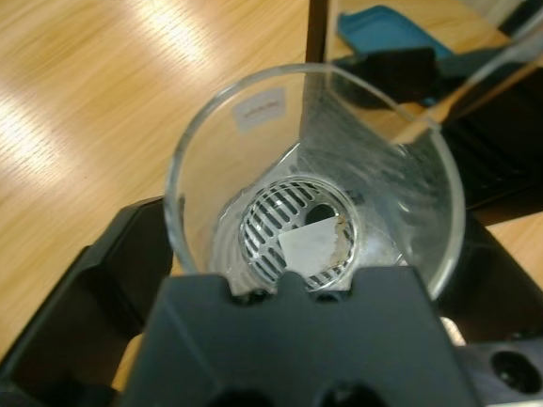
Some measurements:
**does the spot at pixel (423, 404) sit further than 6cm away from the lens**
no

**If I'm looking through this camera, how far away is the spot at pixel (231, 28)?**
22cm, roughly.

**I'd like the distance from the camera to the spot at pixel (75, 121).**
The depth is 20cm.

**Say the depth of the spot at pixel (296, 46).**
It's roughly 21cm from the lens.

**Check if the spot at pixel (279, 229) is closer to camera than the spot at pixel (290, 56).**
yes

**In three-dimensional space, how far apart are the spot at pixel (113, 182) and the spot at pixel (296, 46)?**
About 16cm apart.

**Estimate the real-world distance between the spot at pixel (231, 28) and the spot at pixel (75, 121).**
The distance is about 13cm.

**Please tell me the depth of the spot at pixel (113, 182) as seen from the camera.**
Depth: 19cm.

